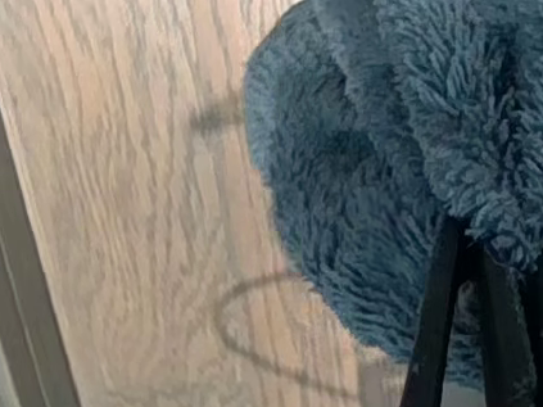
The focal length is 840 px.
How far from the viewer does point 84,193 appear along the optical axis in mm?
563

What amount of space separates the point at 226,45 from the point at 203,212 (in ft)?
0.36

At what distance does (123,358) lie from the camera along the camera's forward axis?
2.006 ft

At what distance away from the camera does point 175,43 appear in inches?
20.18

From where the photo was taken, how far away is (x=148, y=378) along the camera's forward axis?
0.61m

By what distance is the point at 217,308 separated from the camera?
1.906ft

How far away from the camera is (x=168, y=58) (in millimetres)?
517

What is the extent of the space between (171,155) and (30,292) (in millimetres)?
130

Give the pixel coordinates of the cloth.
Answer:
[524,35]

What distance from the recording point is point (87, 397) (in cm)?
63.1

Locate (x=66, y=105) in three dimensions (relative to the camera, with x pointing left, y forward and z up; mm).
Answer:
(118, 542, 57)

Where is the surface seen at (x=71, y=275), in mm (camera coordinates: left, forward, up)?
(127, 591, -48)

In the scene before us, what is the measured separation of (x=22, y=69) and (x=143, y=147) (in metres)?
0.08

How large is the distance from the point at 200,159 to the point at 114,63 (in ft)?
0.24

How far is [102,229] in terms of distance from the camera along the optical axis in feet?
1.88
